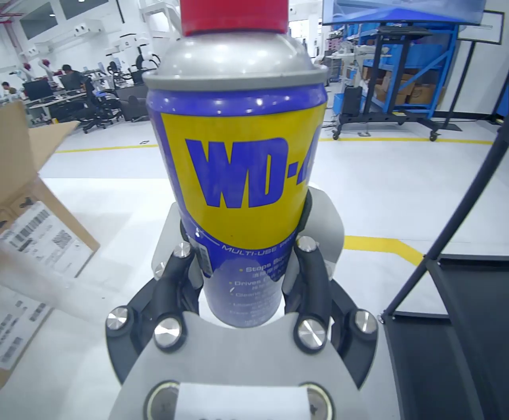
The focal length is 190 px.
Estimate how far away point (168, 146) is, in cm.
6.3
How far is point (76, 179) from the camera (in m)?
0.582
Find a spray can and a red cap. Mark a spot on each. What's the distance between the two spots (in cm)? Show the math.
Spray can: at (236, 105), depth ≈ 5.0 cm
Red cap: at (200, 15), depth ≈ 5.2 cm
Difference across the image ≈ 3.1 cm
Depth difference = 5.2 − 5.0 = 0.2 cm
Total distance = √(difference across the image² + depth difference²) = √(3.1² + 0.2²) = 3.1 cm
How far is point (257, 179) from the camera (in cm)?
6.3
